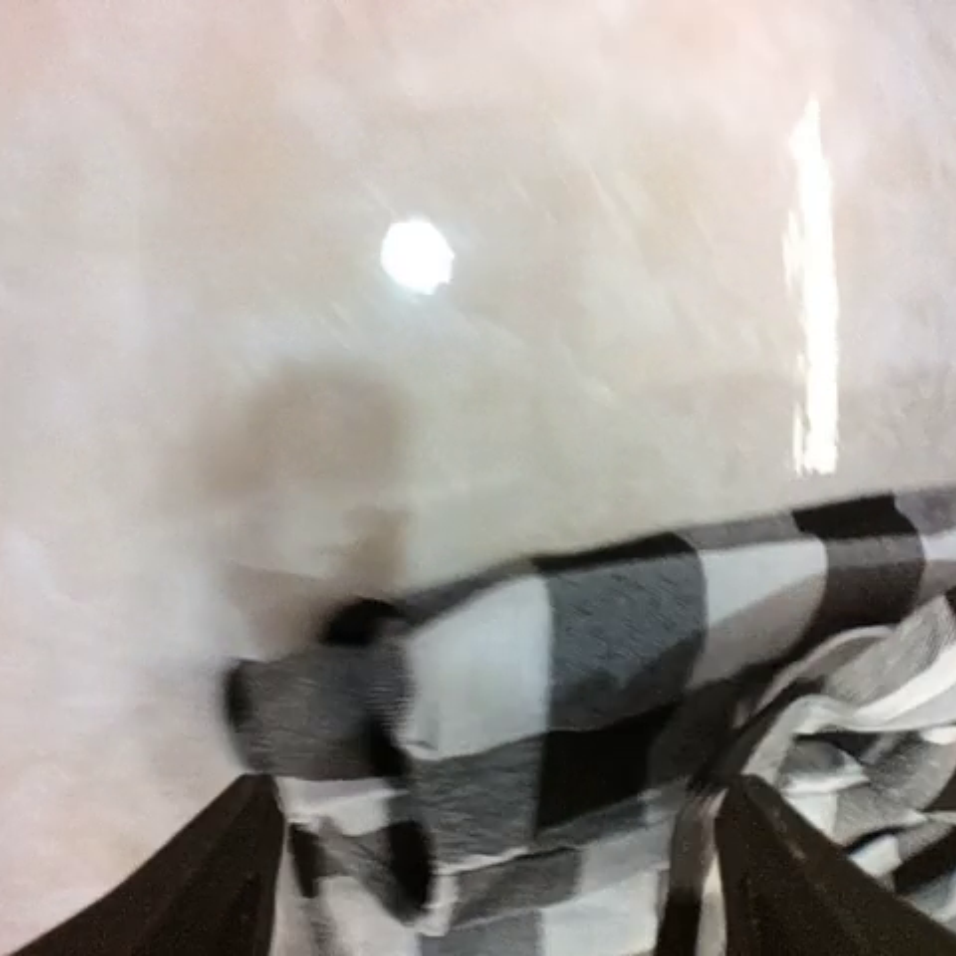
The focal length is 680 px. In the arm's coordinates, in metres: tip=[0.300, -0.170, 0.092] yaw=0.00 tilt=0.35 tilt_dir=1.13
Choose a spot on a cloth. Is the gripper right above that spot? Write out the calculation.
Cloth: pixel (504, 747)
Going straight down, the gripper lands at: (461, 673)
Error right in the image ≈ 0.010 m
Error up in the image ≈ -0.019 m
Image right, in the arm's axes = (cos(yaw), sin(yaw)) = (cos(0.00), sin(0.00)) = (1.000, 0.000)
Image up, in the arm's axes = (-sin(yaw), cos(yaw)) = (0.000, 1.000)
Move = error right * image right + error up * image up = 0.010 * (1.000, 0.000) + (-0.019) * (0.000, 1.000) = (0.010, -0.019) m
Goal = tip + move = (0.300, -0.170) + (0.010, -0.019) = (0.310, -0.189) m
Length of the move = sqrt(0.010^2 + (-0.019)^2) = 0.021 m
Lined up (within 0.02 m)? 0.021 >= 0.02, so no
